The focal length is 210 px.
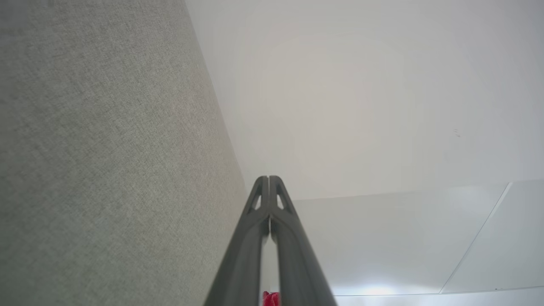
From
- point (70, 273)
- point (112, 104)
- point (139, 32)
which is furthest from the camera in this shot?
point (139, 32)

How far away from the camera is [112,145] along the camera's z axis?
0.485 feet

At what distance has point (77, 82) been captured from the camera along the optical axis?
0.128m

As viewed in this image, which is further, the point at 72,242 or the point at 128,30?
the point at 128,30

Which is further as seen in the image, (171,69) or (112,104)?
(171,69)

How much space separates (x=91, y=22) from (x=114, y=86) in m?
0.045

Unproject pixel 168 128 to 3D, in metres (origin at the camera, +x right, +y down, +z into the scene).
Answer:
(-0.106, -0.018, 0.214)

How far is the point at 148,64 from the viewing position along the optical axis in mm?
196

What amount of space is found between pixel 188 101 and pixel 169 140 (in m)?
0.068

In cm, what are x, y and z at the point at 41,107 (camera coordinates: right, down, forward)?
(-12.7, -2.1, 10.8)

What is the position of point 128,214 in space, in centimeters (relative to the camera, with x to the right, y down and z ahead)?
(-10.9, 5.2, 15.5)

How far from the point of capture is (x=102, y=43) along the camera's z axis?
0.486 ft

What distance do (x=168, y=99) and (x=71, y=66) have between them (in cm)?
9.7

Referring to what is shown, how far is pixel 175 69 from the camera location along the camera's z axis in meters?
0.241

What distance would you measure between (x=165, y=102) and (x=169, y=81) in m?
0.028

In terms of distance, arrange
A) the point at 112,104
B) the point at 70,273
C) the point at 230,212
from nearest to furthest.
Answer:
the point at 70,273 → the point at 112,104 → the point at 230,212

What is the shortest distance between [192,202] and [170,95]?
12.2 cm

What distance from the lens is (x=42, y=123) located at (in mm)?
108

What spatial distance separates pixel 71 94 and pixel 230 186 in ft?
0.888

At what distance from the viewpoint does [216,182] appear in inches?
12.11

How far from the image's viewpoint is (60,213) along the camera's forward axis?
0.112m

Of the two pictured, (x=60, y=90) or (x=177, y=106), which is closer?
(x=60, y=90)

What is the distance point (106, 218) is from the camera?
138 mm
